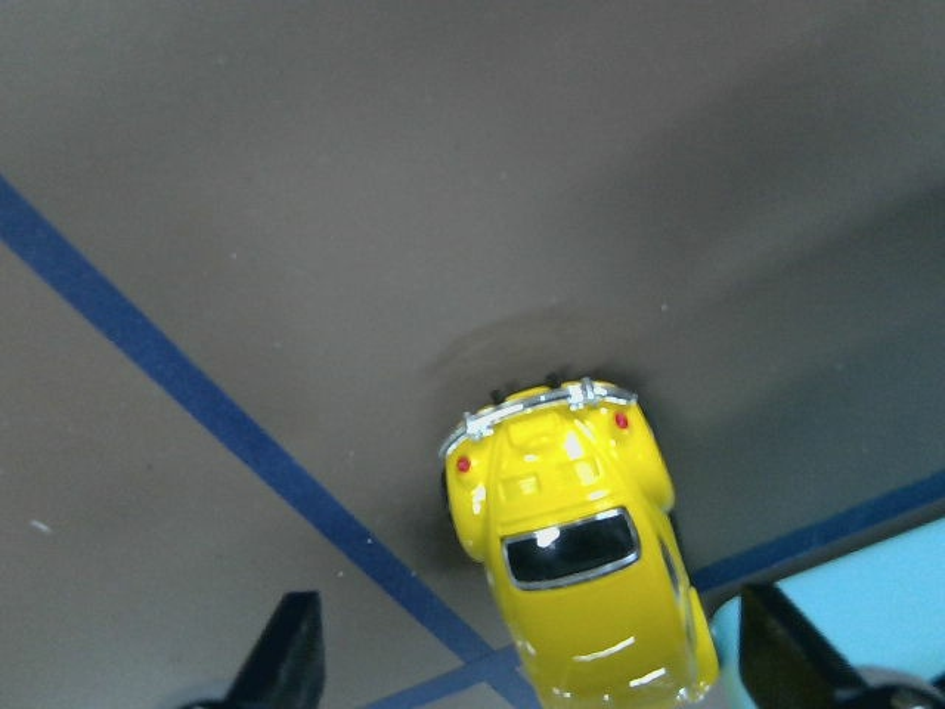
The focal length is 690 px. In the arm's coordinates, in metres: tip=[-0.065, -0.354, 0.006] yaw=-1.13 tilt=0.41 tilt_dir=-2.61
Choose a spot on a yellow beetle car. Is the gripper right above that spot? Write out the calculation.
Yellow beetle car: pixel (558, 486)
Going straight down, the gripper lands at: (525, 601)
Gap right in the image ≈ 0.005 m
Gap up in the image ≈ 0.041 m
Image right, in the arm's axes = (cos(yaw), sin(yaw)) = (cos(-1.13), sin(-1.13)) = (0.427, -0.904)
Image up, in the arm's axes = (-sin(yaw), cos(yaw)) = (0.904, 0.427)
Move = gap right × image right + gap up × image up = 0.005 × (0.427, -0.904) + 0.041 × (0.904, 0.427) = (0.039, 0.013) m
New position = tip + move = (-0.065, -0.354) + (0.039, 0.013) = (-0.026, -0.341) m
Distance to move = √(0.039² + 0.013²) = 0.041 m
Lined up (within 0.02 m)? 0.041 ≥ 0.02, so no
